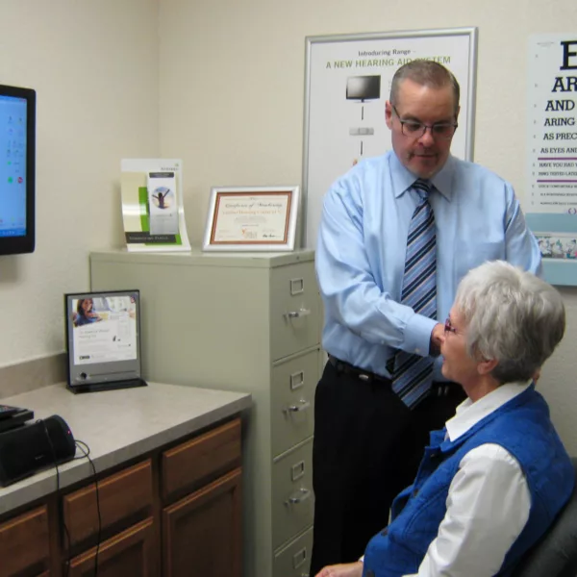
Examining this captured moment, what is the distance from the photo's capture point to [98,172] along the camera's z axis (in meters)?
2.67

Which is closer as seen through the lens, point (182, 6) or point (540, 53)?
point (540, 53)

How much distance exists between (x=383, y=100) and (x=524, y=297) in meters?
1.48

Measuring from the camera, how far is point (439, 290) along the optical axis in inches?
78.0

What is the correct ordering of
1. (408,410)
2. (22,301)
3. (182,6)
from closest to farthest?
(408,410), (22,301), (182,6)

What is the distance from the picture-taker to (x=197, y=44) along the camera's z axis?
295 centimetres

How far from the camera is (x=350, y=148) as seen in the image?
2.73 meters

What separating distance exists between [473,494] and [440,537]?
11cm

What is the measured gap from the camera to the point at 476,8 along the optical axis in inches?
99.0

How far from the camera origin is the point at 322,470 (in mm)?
2125

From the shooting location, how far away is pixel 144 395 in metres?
2.35

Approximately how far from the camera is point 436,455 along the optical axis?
1463 millimetres

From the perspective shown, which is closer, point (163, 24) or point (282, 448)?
point (282, 448)

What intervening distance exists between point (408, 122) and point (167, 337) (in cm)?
110

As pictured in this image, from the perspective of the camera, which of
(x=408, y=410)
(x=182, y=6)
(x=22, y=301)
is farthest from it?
(x=182, y=6)

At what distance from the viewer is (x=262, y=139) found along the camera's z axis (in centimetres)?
288

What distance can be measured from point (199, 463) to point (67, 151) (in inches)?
43.3

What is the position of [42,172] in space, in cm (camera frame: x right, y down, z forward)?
(-77, -36, 240)

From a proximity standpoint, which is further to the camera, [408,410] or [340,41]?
[340,41]

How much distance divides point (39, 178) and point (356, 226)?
104cm

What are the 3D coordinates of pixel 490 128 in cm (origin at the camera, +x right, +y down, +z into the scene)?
(67, -53, 254)

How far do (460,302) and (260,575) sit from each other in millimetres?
1469

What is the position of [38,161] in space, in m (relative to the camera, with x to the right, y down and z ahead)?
(-0.77, -0.39, 2.38)
